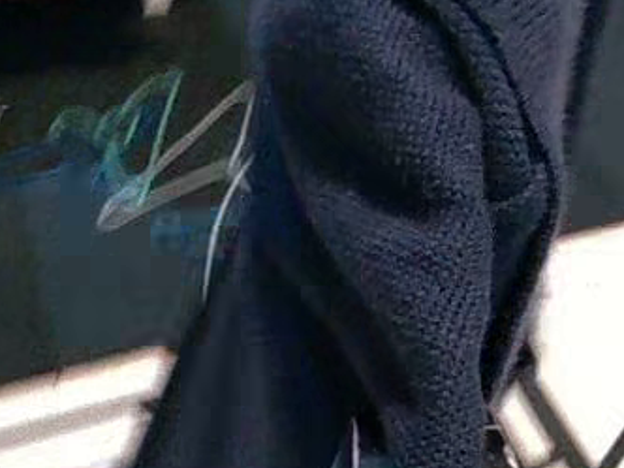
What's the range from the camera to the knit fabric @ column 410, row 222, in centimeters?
7.8 centimeters.
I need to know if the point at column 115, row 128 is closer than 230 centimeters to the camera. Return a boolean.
True
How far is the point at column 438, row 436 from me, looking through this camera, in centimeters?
7.4 centimeters.
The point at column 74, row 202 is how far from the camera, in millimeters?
1096 millimeters.
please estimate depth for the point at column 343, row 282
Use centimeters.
8.7 centimeters.
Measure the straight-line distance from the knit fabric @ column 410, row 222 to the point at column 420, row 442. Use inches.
0.9 inches.
